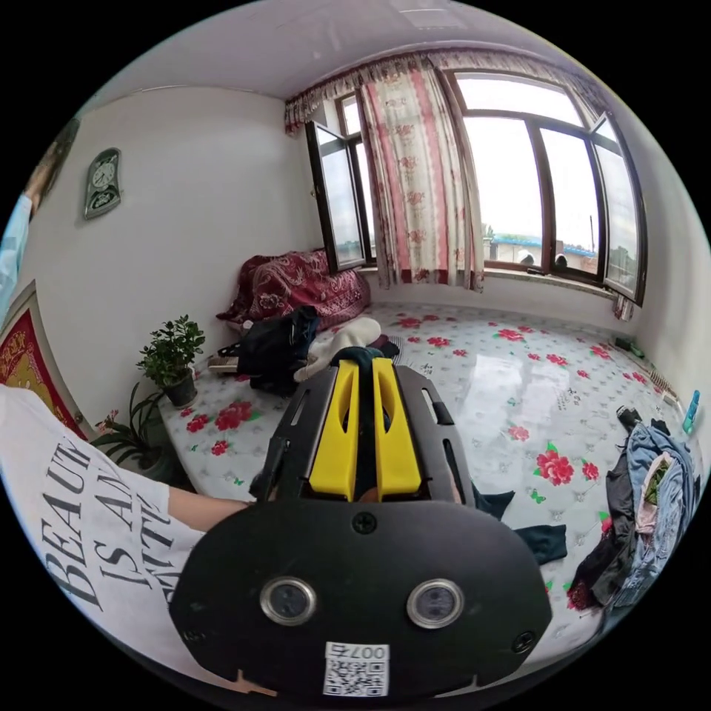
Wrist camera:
Give me the depth of the spot at column 433, row 259. In mm, please. Leave out the unit.
Answer:
1395
how far away is the spot at column 375, row 336 from the camera in this shot
In mm, please. Leave out the unit.
Answer:
830
Can you tell if the spot at column 297, row 463 is closer to the camera than the spot at column 386, row 326?
Answer:
Yes
